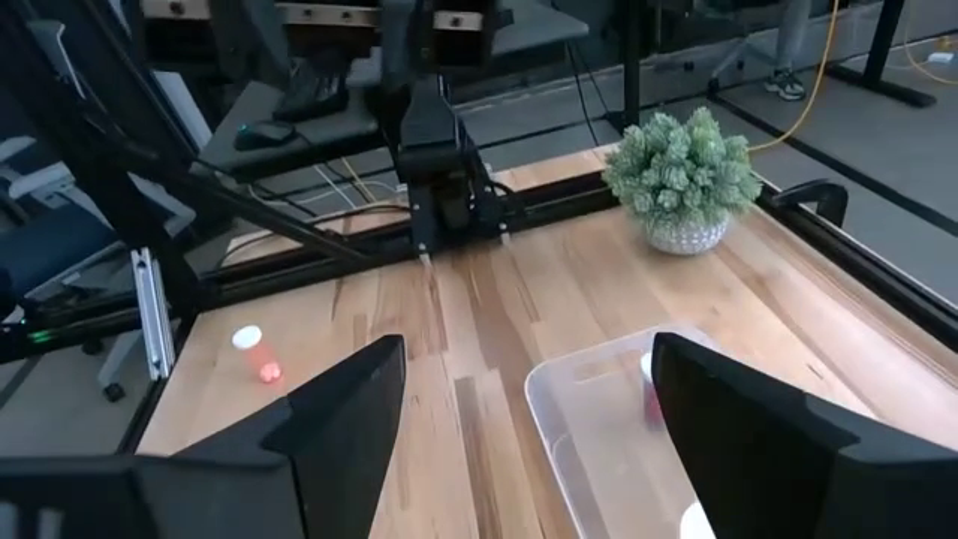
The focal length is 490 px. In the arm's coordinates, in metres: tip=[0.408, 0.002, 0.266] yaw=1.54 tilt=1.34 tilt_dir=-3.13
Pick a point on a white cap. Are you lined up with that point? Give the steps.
White cap: at (247, 336)
Spot straight below the gripper: below the image
Error right in the image ≈ -0.289 m
Error up in the image ≈ 0.272 m
Image right, in the arm's axes = (cos(yaw), sin(yaw)) = (cos(1.54), sin(1.54)) = (0.031, 1.000)
Image up, in the arm's axes = (-sin(yaw), cos(yaw)) = (-1.000, 0.031)
Move = error right × image right + error up × image up = -0.289 × (0.031, 1.000) + 0.272 × (-1.000, 0.031) = (-0.281, -0.281) m
Target = tip + move = (0.408, 0.002) + (-0.281, -0.281) = (0.127, -0.279) m
Length of the move = √((-0.281)² + (-0.281)²) = 0.397 m
Lined up (within 0.02 m)? 0.397 ≥ 0.02, so no
